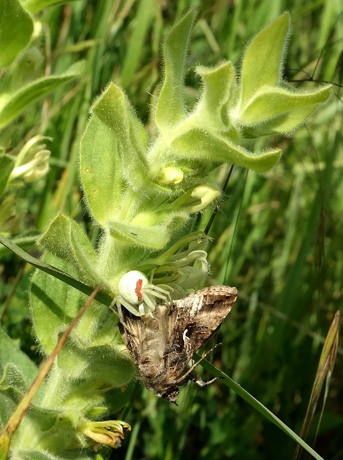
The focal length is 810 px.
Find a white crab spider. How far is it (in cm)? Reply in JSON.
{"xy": [140, 294], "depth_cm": 11.7}
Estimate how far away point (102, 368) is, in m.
0.13
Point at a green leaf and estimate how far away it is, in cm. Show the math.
Position in the image: (111, 155)
Edges: (104, 225), (117, 86)
Span in the image = √((117 - 104)² + (225 - 86)²) = 140 px
Physical span ≈ 2.2 cm
Distance = focal length × physical span / span in the image = 810 × 2.2 / 140 = 12.7 cm
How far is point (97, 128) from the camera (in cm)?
13.0
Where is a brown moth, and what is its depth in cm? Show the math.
Position in the image: (175, 338)
Edges: (140, 378), (224, 287)
Span in the image = √((224 - 140)² + (378 - 287)²) = 124 px
Physical span ≈ 1.8 cm
Distance = focal length × physical span / span in the image = 810 × 1.8 / 124 = 11.8 cm
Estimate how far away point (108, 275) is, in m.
0.12
